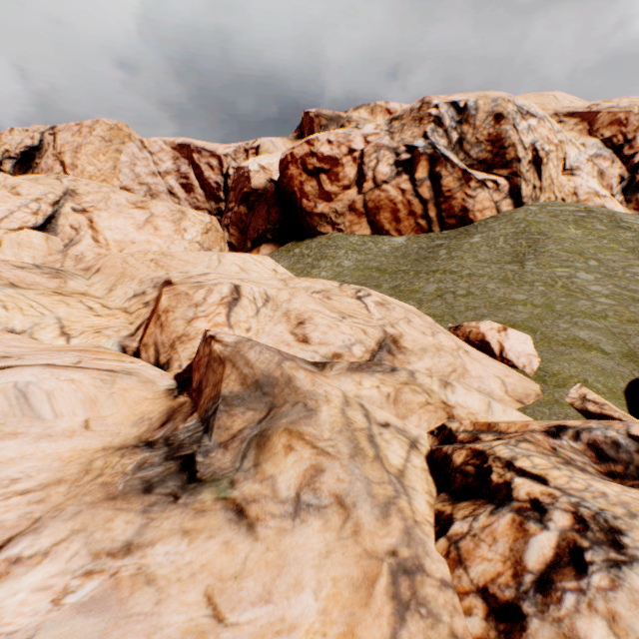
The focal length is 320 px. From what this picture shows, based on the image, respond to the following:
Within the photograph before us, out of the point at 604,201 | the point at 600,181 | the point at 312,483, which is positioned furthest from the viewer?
the point at 600,181

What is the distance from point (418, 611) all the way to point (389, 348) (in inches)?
333

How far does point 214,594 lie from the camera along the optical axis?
3.58 metres

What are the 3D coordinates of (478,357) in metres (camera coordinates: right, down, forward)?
(5.85, 1.41, 11.73)

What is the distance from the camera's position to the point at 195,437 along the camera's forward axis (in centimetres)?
662

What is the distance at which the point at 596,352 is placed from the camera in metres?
12.4

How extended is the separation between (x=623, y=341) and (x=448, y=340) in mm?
7182

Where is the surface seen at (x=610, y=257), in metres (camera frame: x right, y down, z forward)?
(19.51, -4.18, 21.42)

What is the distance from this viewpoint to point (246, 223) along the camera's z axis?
4234 centimetres

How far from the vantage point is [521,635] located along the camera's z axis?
291cm

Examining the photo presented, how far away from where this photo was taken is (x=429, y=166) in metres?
32.2

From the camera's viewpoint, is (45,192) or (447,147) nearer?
(45,192)

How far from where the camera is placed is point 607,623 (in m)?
2.72

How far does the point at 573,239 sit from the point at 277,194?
3148 cm

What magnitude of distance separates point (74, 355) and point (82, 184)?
2519cm

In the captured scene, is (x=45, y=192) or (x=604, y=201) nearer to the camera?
(x=45, y=192)

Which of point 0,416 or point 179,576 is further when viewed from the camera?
point 0,416

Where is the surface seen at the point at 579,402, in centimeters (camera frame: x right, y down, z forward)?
(796, 255, 978)

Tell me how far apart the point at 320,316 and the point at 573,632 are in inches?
366

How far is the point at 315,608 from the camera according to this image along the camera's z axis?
11.1ft

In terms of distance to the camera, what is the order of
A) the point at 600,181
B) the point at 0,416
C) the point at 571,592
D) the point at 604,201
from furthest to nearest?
1. the point at 600,181
2. the point at 604,201
3. the point at 0,416
4. the point at 571,592

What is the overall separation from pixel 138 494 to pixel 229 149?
192ft

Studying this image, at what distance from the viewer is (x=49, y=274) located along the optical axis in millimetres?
17328
